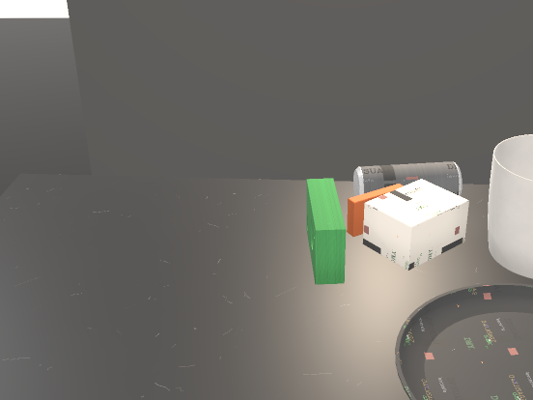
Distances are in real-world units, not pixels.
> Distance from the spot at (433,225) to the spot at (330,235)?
129 millimetres.
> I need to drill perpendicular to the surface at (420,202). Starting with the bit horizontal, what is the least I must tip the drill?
90 deg.
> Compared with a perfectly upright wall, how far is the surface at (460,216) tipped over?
0 deg.
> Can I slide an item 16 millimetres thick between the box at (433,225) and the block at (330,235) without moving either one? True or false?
True.
